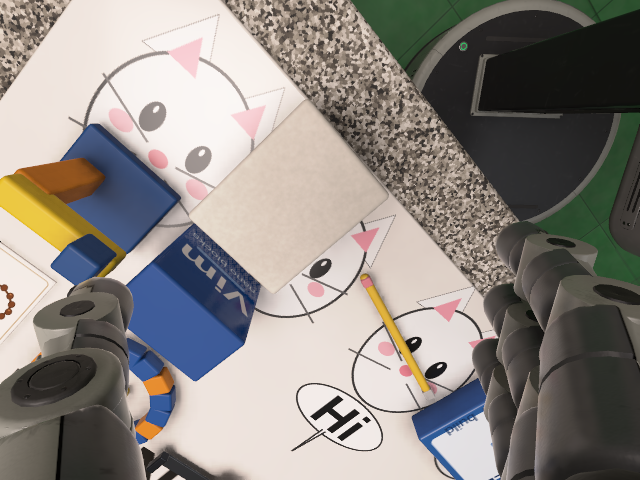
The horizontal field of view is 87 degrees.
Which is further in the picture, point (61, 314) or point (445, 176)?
point (445, 176)

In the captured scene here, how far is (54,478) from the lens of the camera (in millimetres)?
63

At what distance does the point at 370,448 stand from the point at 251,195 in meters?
0.537

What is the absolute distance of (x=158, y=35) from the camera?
386 millimetres

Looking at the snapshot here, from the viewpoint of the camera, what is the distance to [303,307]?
0.512 m

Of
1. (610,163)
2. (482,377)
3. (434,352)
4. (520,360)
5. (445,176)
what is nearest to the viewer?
(520,360)

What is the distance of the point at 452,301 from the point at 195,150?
424 mm

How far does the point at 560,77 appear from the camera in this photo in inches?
22.97

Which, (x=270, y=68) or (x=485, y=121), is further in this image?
(x=485, y=121)

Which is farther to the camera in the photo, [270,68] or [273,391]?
[273,391]

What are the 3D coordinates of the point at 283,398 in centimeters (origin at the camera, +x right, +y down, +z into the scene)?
(-6.1, 26.6, 57.1)

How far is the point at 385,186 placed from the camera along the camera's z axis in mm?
455

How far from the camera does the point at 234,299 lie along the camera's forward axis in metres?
0.409

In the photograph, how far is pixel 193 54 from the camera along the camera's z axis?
0.394 meters

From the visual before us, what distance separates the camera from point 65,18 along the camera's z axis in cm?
37.8

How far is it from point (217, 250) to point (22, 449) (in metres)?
0.395

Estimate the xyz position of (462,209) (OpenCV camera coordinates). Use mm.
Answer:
(200, -43, 476)

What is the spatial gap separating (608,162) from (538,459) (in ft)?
5.094

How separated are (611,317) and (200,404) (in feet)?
2.034

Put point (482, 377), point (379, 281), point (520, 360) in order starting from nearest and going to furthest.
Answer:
point (520, 360) < point (482, 377) < point (379, 281)

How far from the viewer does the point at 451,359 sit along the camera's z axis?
1.818 feet

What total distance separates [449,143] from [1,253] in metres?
0.624

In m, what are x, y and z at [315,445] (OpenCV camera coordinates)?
(-0.008, 0.369, 0.609)
